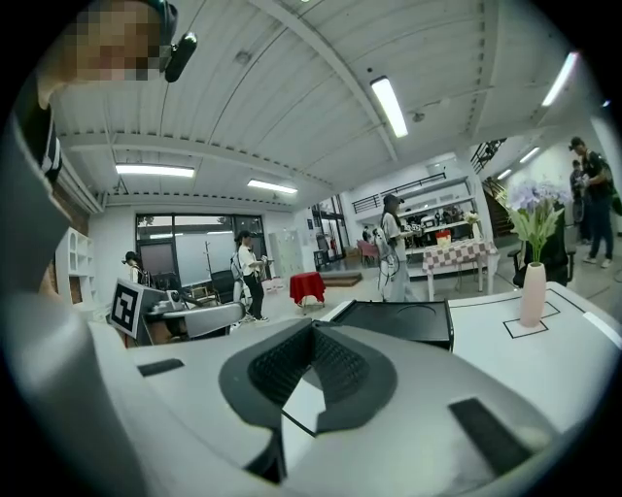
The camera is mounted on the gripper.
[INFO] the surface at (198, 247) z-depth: 334 centimeters
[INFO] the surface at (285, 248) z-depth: 454 centimeters
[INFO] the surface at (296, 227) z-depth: 544 centimeters
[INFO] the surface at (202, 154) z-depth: 169 centimeters
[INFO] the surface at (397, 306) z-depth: 31 centimeters
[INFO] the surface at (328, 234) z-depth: 623 centimeters
